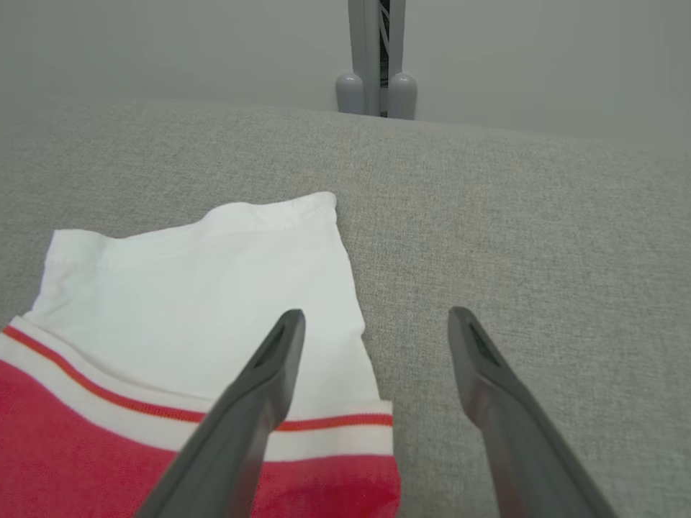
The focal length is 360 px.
How far from the camera would you say the spot at pixel x=88, y=330 is (mm)?

150 mm.

The spot at pixel x=649, y=448 vs the spot at pixel x=194, y=119: is the first one farther from the camera? Yes or no?

No.

the depth at the spot at pixel x=607, y=450 (mm)?

109 mm.

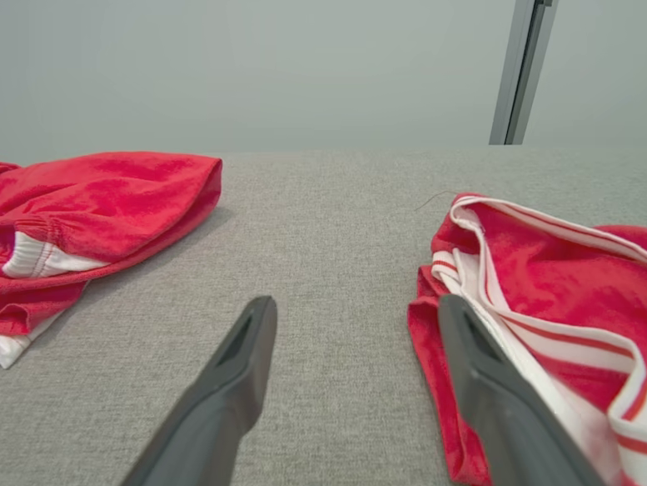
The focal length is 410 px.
How far from the camera would you say the spot at pixel x=7, y=471 is (mm)?

163 mm.

The spot at pixel x=325, y=23 vs the spot at pixel x=534, y=142: is the first one farther from the camera? Yes or no?

No.

the depth at the spot at pixel x=505, y=425 (mm)?

64 mm.

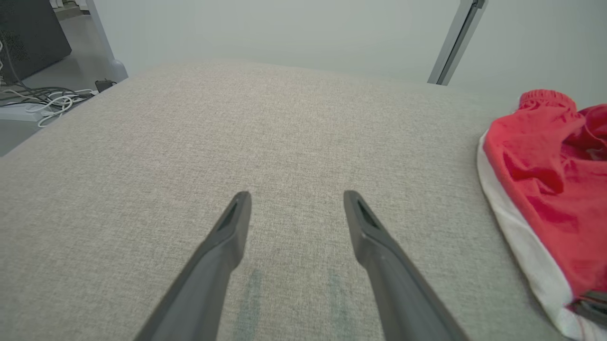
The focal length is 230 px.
How far from the camera would you say the spot at pixel x=257, y=101 is (mm)?

276 mm.

The spot at pixel x=492, y=98 vs the spot at pixel x=251, y=177: is the first one farther from the camera? Yes or no?

Yes.

the depth at the spot at pixel x=77, y=123 (mm)?

242 mm.

